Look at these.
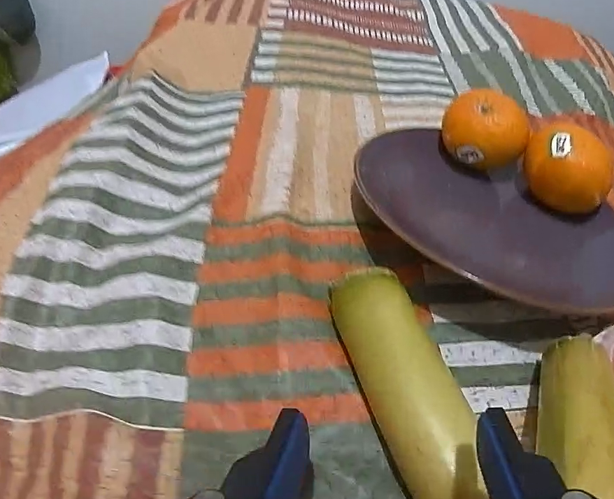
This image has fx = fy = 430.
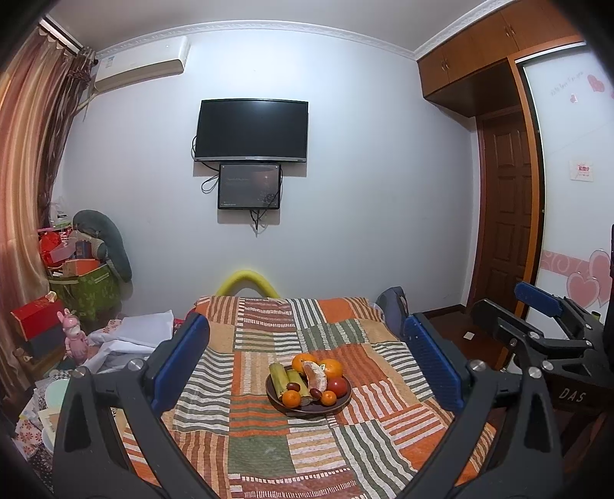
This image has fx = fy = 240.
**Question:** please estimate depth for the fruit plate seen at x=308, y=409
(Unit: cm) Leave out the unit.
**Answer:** 39.7

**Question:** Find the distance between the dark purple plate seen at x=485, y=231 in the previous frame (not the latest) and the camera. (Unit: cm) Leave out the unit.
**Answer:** 23.7

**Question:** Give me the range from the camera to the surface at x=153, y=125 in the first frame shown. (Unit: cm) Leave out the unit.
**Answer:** 29.4

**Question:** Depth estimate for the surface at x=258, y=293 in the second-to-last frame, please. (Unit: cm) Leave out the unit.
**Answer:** 20.4

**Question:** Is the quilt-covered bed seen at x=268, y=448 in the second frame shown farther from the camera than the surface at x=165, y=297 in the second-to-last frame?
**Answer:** yes

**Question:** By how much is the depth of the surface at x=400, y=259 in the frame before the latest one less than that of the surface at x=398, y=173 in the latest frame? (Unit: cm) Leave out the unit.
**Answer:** 144.6

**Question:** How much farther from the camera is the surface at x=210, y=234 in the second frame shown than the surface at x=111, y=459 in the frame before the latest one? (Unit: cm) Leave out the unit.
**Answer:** 132.0

